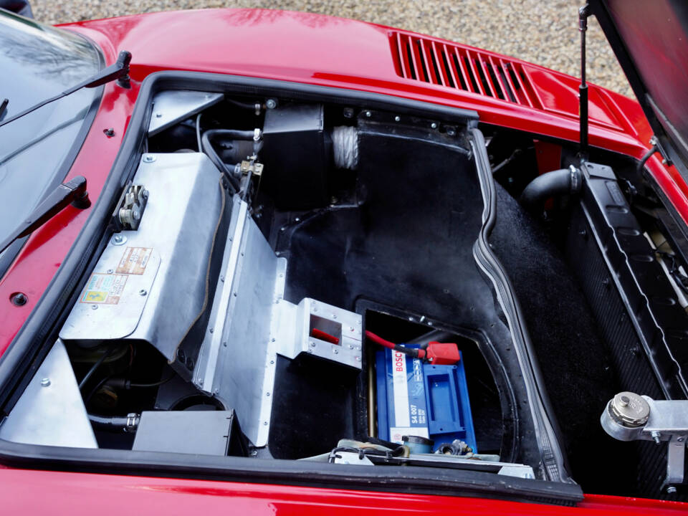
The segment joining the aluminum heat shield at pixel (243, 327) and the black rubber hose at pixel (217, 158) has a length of forty-three centimetres.
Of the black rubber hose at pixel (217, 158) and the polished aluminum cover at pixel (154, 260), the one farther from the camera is the black rubber hose.
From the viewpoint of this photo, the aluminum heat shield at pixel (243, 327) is two hundred nine centimetres away.
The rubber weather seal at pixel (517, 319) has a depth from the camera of one hundred ninety-six centimetres.
